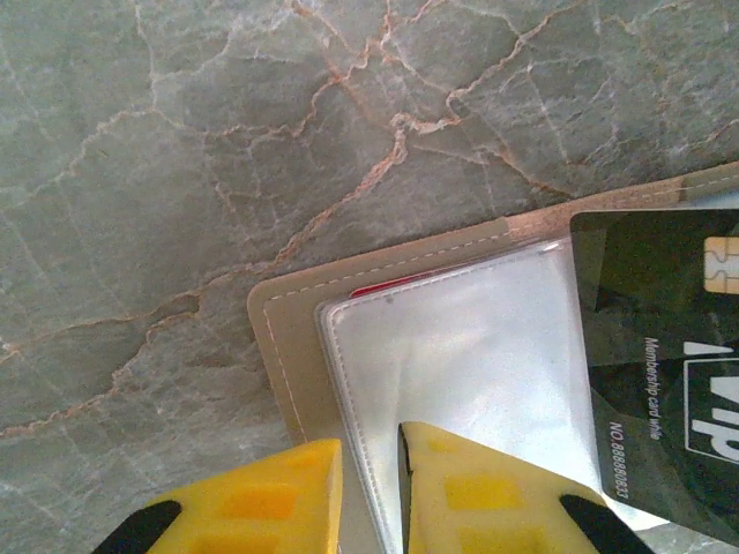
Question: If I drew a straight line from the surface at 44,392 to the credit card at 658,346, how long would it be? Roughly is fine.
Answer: Approximately 5in

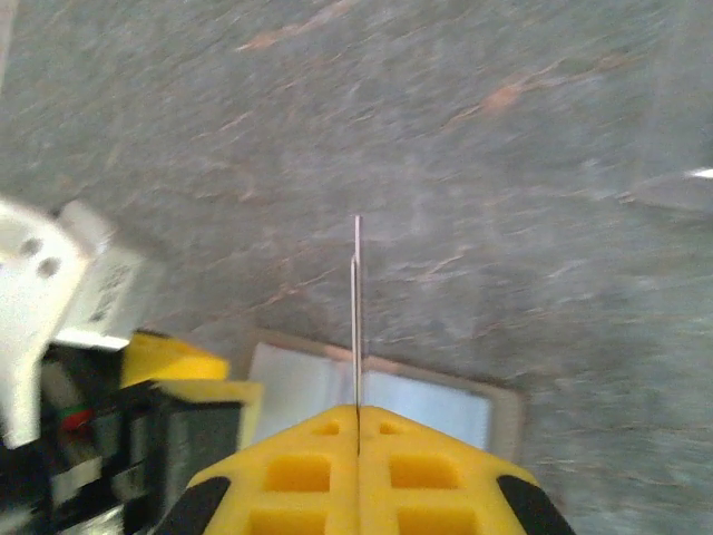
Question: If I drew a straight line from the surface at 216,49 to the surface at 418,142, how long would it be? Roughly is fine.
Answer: Approximately 7in

